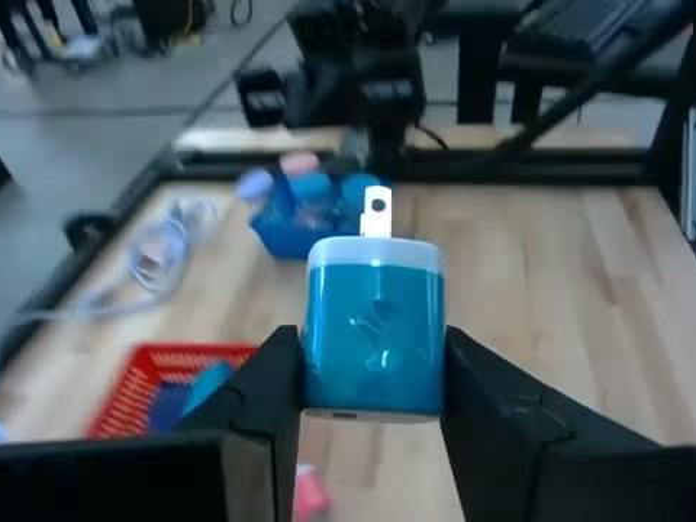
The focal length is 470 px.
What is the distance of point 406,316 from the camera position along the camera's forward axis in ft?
0.298

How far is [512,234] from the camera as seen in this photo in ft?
1.899

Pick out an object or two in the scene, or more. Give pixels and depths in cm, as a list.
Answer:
- little teal block [373, 341]: 8.9 cm

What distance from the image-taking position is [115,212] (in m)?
0.659

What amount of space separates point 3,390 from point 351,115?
0.446 m

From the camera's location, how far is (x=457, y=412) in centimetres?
8.8

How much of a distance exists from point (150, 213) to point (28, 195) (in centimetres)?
230.5

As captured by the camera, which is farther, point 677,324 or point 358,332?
point 677,324

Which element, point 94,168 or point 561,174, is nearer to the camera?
point 561,174

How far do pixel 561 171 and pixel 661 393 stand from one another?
33.3 cm

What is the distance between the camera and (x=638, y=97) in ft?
2.585

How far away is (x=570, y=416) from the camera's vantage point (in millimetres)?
67

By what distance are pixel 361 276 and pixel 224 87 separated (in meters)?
3.511

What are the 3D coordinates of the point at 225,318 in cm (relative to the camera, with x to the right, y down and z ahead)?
(-13.6, 6.3, 51.7)

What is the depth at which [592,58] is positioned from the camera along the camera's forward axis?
2.539 feet

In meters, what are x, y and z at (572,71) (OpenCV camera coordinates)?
(0.376, -0.318, 0.795)

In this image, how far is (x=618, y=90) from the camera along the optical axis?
0.794m
